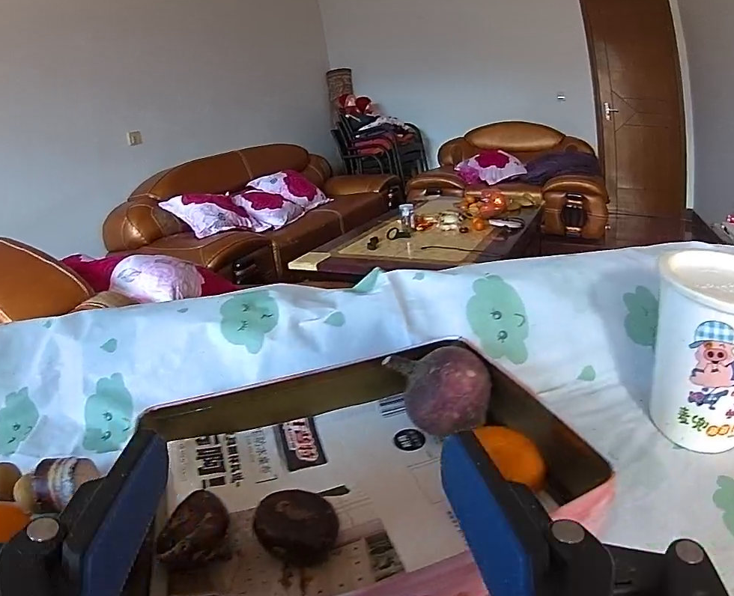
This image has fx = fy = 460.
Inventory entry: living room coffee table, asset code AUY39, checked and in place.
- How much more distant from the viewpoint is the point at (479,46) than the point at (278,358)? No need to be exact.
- 3.4 m
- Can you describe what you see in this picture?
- My gripper is over a newspaper-lined tray of produce on a cloth-covered table, in a living room with brown sofas and a coffee table.
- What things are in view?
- I see a tray with produce, a white container, a patterned tablecloth, brown sofas, cushions, a coffee table, stacked chairs and a door.
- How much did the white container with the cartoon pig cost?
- I can't tell its price.
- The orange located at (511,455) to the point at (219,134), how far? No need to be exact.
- 3.4 m
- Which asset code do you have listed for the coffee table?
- The coffee table's asset code is AUY39.
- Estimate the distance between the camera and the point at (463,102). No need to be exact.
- 4.0 m
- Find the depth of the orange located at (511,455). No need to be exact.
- 0.2 m
